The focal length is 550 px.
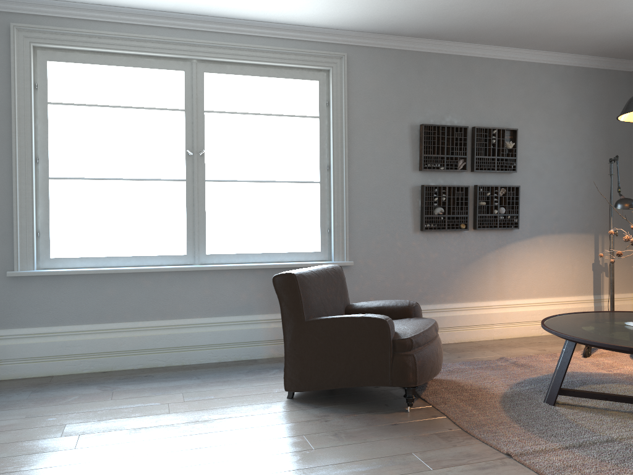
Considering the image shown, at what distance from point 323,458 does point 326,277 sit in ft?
4.57

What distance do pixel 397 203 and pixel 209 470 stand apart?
9.99ft

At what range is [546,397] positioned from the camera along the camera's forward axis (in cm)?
325

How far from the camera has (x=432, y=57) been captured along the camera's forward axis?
16.4 feet

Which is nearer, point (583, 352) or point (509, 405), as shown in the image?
point (509, 405)

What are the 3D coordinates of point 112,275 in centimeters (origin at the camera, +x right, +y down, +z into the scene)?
(-156, 32, 419)

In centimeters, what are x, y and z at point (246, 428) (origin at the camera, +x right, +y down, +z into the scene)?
(-37, 103, 292)

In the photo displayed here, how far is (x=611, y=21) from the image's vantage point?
14.8 ft

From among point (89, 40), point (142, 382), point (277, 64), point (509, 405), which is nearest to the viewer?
point (509, 405)

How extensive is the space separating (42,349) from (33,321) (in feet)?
0.71

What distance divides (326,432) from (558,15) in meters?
3.68

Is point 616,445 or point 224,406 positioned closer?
point 616,445

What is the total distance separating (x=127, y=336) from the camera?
4188 millimetres

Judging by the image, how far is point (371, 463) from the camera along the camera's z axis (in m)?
2.47

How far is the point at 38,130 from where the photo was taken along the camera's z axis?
4080mm

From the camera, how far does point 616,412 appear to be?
121 inches

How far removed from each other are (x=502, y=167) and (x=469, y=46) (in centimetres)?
116

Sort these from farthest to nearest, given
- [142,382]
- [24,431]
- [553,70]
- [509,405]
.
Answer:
[553,70] → [142,382] → [509,405] → [24,431]

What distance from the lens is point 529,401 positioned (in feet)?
10.8

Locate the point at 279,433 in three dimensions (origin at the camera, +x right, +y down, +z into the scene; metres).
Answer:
(-0.19, 1.03, 2.84)

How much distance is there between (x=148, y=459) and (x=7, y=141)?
2672mm

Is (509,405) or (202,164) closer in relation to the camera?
(509,405)

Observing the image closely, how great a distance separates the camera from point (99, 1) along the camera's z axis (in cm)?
401
